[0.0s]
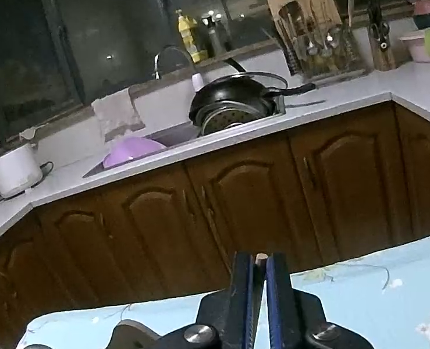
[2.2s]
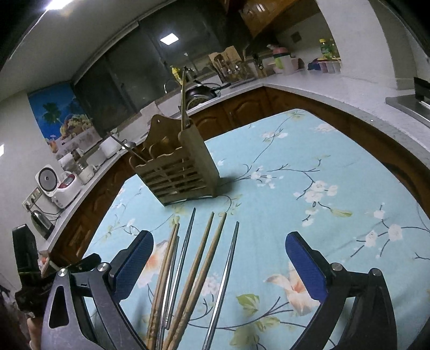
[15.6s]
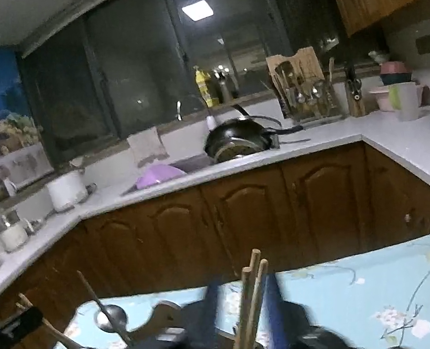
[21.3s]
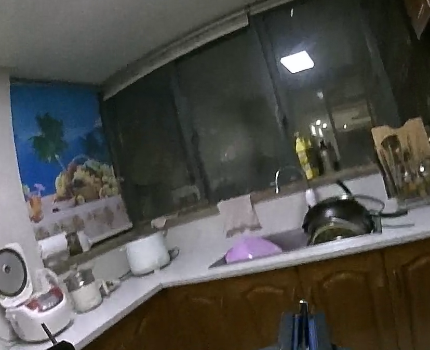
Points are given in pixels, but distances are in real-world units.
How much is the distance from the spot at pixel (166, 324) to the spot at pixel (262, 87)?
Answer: They're about 140.8 cm apart.
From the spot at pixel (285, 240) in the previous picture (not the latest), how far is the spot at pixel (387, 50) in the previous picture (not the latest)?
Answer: That's roughly 131.4 cm.
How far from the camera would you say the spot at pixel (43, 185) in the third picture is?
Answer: The camera is 167.0 cm from the spot at pixel (43, 185) in the third picture.
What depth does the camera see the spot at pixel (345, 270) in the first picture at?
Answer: It's about 40.3 cm away.
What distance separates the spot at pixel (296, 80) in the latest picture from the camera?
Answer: It's 178.3 cm away.
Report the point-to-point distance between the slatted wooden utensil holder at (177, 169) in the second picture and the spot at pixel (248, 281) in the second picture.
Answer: Approximately 20.8 cm.
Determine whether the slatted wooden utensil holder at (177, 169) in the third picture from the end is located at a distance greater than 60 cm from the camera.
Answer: nope
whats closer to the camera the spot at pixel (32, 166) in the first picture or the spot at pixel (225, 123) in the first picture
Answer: I'd say the spot at pixel (225, 123) in the first picture.
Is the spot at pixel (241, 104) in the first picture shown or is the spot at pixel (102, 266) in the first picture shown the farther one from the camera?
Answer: The more distant is the spot at pixel (102, 266) in the first picture shown.
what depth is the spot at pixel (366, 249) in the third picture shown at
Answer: Looks like 104.8 cm.
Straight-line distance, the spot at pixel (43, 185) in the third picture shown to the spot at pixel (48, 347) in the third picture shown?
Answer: Approximately 111.7 cm.
